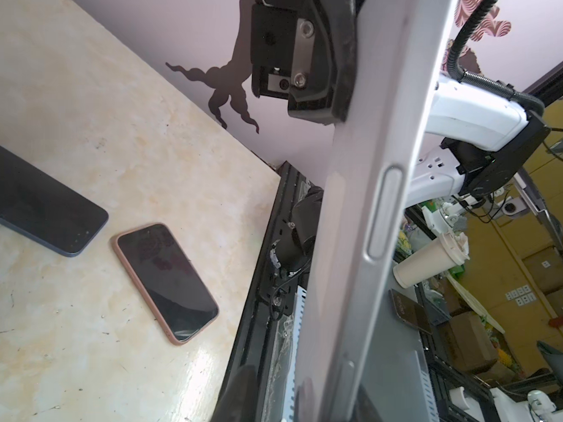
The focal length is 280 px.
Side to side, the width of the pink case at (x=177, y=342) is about 7.4 cm.
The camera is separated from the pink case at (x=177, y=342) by 33.7 cm.
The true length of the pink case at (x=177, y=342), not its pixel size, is 15.2 cm.
